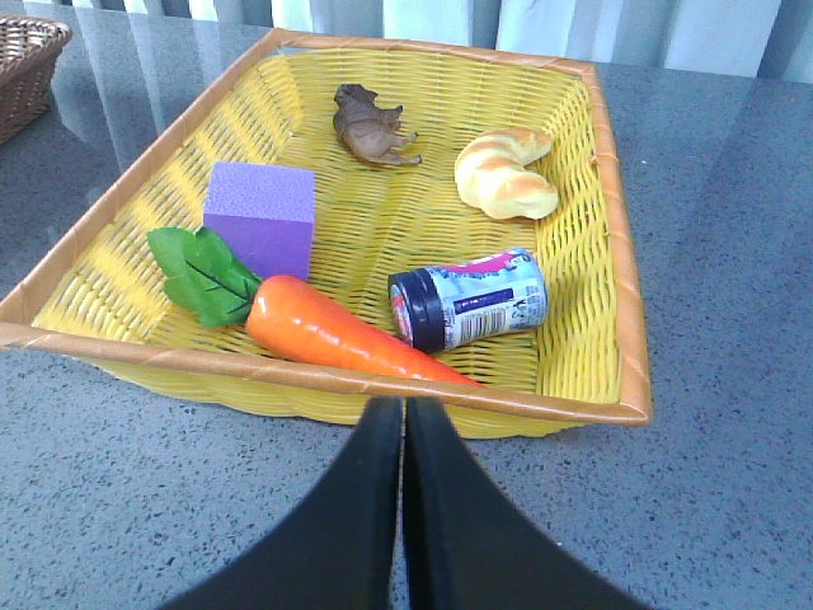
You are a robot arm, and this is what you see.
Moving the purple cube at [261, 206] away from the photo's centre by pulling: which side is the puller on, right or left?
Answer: left
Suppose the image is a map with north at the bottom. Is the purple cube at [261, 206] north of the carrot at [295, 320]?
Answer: no
